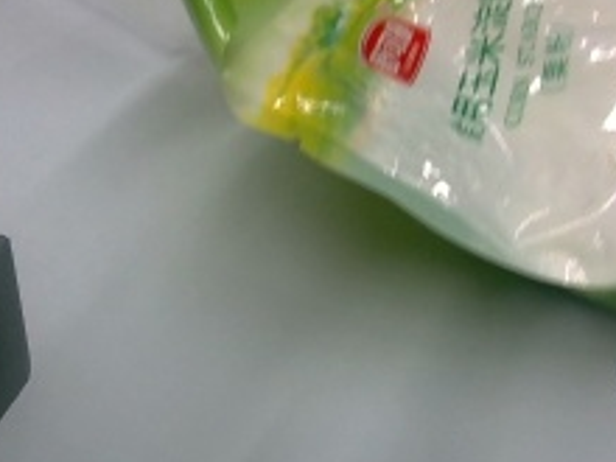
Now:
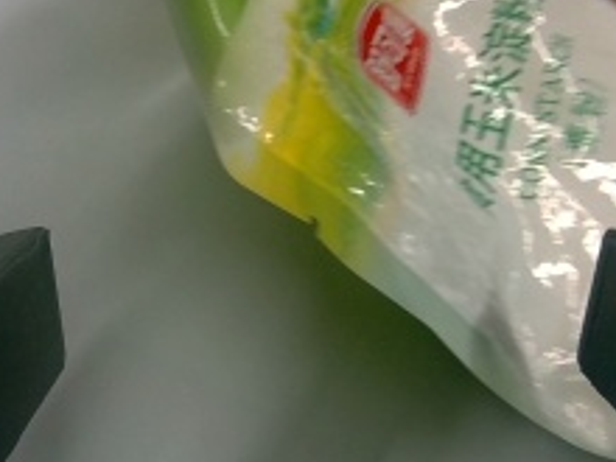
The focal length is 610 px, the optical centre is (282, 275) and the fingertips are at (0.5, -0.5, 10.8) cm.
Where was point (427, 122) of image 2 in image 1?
[423, 89]
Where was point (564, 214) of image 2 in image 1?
[539, 125]
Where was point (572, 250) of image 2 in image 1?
[549, 153]
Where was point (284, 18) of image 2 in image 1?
[296, 38]
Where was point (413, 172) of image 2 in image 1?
[407, 123]
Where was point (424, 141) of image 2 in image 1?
[420, 102]
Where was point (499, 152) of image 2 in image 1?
[490, 98]
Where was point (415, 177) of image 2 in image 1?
[409, 125]
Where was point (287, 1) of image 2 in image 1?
[300, 28]
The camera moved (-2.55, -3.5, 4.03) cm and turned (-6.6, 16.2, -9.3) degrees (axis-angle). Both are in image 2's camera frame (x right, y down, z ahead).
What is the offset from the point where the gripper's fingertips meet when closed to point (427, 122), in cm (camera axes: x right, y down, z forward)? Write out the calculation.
In image 1: (423, 89)
Lens distortion: small
Without the rotation = (423, 89) rotated by (6.6, -16.2, 9.3) degrees = (285, 28)
Shift in x = 285 − 427 = -142 px
Pixels from centre = 285 − 282 = 3 px
Depth = (focal length × move right − pixels from centre × move ahead) ÷ shift = (610 × (-2.55) − 3 × 4.03) ÷ (-142) = (-1555.5 − 12.09) ÷ (-142) = -1567.59 ÷ (-142) = 11.0 cm
Right of the camera = (x − centre x) × depth ÷ focal length = (427 − 282) × 11.0 ÷ 610 = 2.6 cm
Down from the camera = (y − centre y) × depth ÷ focal length = (122 − 275) × 11.0 ÷ 610 = -2.8 cm
Offset = (right, down, depth) − fingertips = (2.6, -2.8, 11.0) − (0.5, -0.5, 10.8) = (2.1, -2.3, 0.2) cm
Between the fingers? no
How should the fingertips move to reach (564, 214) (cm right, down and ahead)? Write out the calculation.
In image 1: (539, 125)
Lens distortion: small
Without the rotation = (539, 125) rotated by (6.6, -16.2, 9.3) degrees = (383, 92)
Shift in x = 383 − 564 = -181 px
Pixels from centre = 383 − 282 = 101 px
Depth = (focal length × move right − pixels from centre × move ahead) ÷ shift = (610 × (-2.55) − 101 × 4.03) ÷ (-181) = (-1555.5 − 407.03) ÷ (-181) = -1962.53 ÷ (-181) = 10.8 cm
Right of the camera = (x − centre x) × depth ÷ focal length = (564 − 282) × 10.8 ÷ 610 = 5.0 cm
Down from the camera = (y − centre y) × depth ÷ focal length = (214 − 275) × 10.8 ÷ 610 = -1.1 cm
Offset = (right, down, depth) − fingertips = (5.0, -1.1, 10.8) − (0.5, -0.5, 10.8) = (4.5, -0.6, 0.0) cm
Between the fingers? maybe
